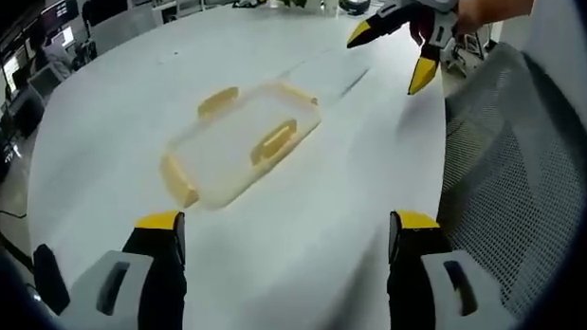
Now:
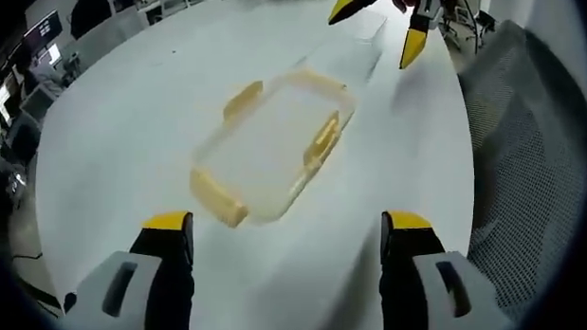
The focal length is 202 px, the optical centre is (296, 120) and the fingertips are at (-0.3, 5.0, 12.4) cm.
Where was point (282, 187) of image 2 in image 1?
[232, 180]
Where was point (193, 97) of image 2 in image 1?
[182, 95]
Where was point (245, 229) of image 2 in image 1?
[194, 210]
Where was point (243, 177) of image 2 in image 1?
[203, 167]
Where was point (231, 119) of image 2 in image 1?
[206, 117]
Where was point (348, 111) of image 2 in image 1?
[311, 121]
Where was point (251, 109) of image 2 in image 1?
[226, 111]
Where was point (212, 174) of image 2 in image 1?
[179, 161]
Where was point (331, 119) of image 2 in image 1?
[284, 125]
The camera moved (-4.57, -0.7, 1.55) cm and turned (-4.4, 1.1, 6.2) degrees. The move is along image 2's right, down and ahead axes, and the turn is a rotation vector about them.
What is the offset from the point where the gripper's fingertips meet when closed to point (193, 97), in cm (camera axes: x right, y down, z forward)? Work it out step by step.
Same point in image 1: (182, 95)
Lens distortion: too large to triangulate
Depth: about 26.4 cm
Right of the camera: about -14.9 cm
Down from the camera: about -3.4 cm
Offset = (right, down, depth) - fingertips = (-14.9, -3.4, 26.4) - (-0.3, 5.0, 12.4) = (-14.6, -8.4, 14.0) cm
Would closing now pinch that exact spot? no
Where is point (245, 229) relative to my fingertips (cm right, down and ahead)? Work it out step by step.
Same point in image 1: (194, 210)
Lens distortion: too large to triangulate
Depth: about 13.9 cm
Right of the camera: about -4.1 cm
Down from the camera: about 8.6 cm
Offset = (right, down, depth) - fingertips = (-4.1, 8.6, 13.9) - (-0.3, 5.0, 12.4) = (-3.8, 3.6, 1.5) cm
Would closing now pinch that exact spot? no
